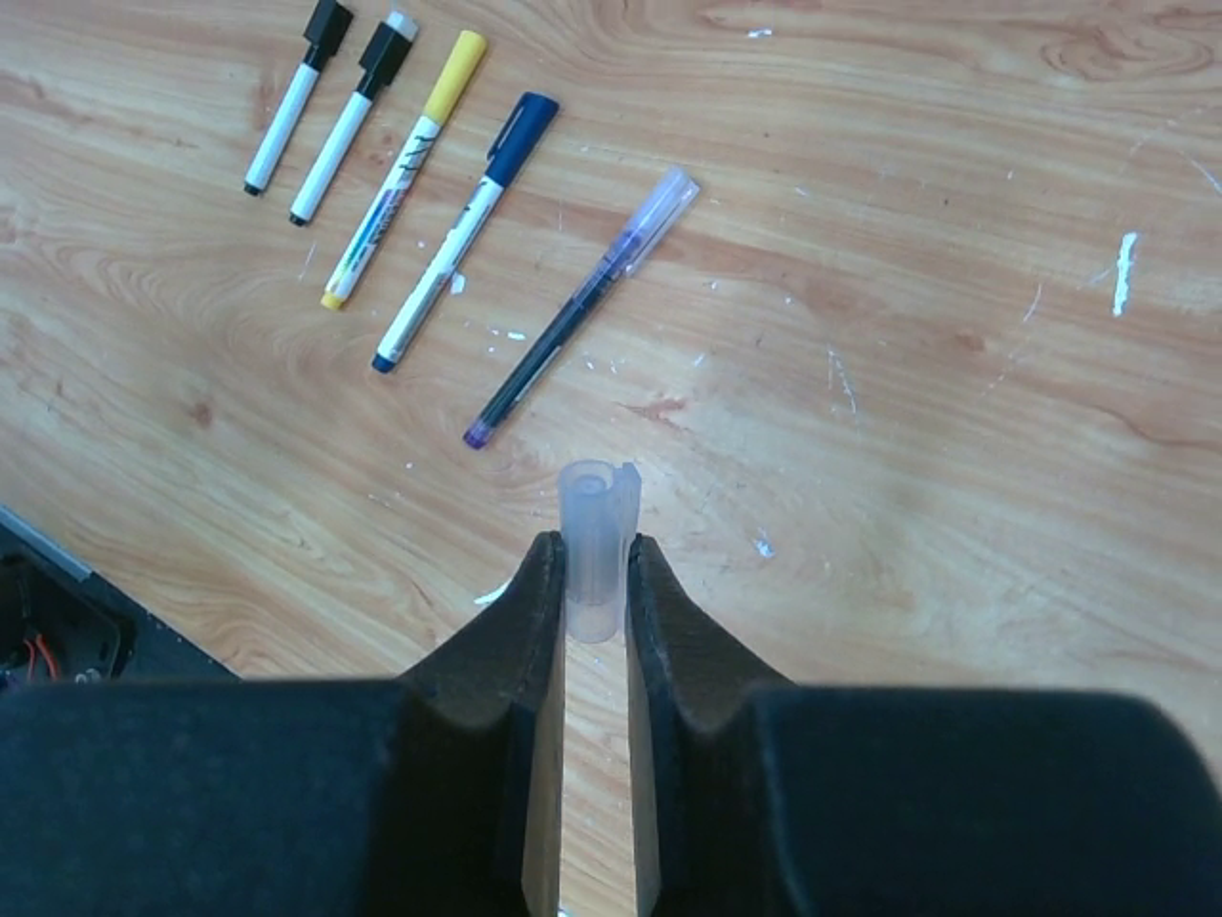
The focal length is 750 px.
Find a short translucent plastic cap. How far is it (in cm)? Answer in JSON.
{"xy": [600, 495], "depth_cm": 13.5}
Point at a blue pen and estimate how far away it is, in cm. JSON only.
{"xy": [537, 109], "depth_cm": 31.0}
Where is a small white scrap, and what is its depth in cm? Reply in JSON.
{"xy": [1131, 237], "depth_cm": 23.1}
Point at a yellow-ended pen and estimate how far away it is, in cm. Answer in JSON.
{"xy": [468, 48], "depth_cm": 32.7}
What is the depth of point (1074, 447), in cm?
23.4
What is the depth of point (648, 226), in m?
0.291
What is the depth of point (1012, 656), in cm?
23.8
